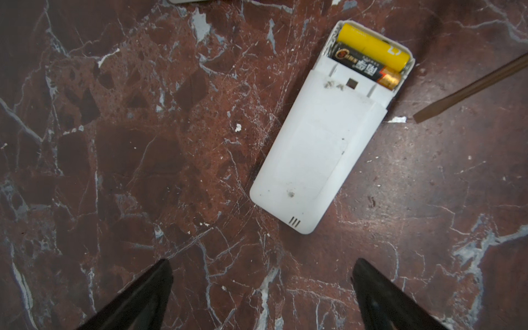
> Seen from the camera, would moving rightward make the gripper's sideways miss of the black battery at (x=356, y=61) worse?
no
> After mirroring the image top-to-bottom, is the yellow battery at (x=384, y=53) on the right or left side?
right
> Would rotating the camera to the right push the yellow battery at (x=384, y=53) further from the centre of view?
no
